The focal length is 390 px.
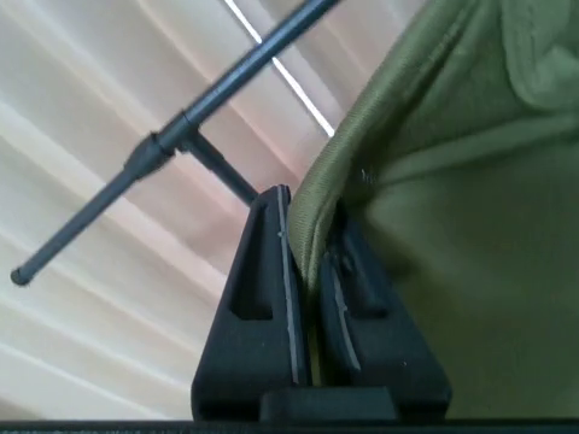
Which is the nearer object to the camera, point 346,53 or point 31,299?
point 346,53

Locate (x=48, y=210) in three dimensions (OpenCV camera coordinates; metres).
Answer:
(-0.465, -0.013, 0.722)

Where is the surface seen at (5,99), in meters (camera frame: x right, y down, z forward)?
(-0.445, -0.185, 0.579)

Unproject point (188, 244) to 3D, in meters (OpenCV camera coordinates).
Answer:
(-0.205, 0.054, 0.782)

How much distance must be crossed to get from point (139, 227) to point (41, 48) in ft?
1.118

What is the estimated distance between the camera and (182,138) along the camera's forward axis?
0.339m

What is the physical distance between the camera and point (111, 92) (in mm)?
586

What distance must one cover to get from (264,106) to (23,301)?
709mm

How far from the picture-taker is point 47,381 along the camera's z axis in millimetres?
1023

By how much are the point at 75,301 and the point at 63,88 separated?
504 millimetres

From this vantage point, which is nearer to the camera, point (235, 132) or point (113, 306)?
point (235, 132)

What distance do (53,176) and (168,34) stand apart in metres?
0.335

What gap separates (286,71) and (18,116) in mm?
432

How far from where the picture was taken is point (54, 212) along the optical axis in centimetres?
72.5

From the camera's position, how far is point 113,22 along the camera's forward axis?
1.784 ft

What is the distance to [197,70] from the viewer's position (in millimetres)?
599

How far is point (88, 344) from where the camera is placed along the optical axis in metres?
0.951

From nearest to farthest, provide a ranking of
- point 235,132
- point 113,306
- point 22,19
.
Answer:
point 22,19 → point 235,132 → point 113,306

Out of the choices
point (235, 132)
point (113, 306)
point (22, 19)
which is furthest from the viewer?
point (113, 306)

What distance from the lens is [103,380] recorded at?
41.12 inches

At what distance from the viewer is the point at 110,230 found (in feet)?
2.502

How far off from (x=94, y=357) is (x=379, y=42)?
3.211 ft

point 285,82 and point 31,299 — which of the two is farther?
point 31,299
